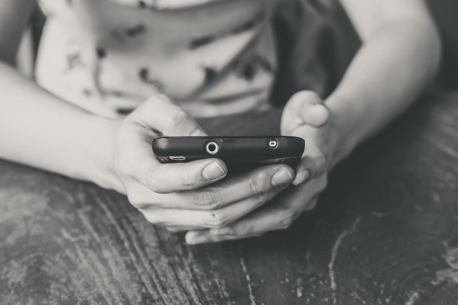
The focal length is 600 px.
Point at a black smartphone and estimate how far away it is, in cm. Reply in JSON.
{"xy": [231, 150], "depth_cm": 26.2}
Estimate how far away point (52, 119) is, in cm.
35.6
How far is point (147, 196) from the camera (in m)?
0.307
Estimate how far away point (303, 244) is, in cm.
32.4
